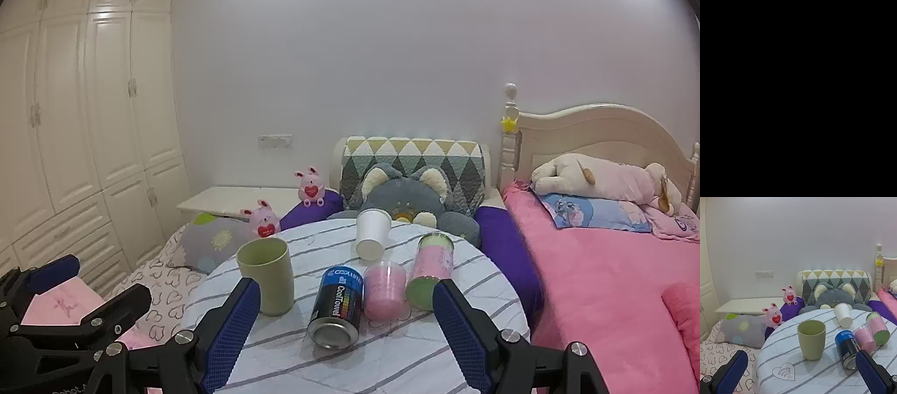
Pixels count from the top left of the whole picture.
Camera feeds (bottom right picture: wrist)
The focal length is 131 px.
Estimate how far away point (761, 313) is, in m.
1.28
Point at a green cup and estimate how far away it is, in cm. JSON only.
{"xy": [811, 339], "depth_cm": 32.7}
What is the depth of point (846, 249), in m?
1.16
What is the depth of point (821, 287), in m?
1.14
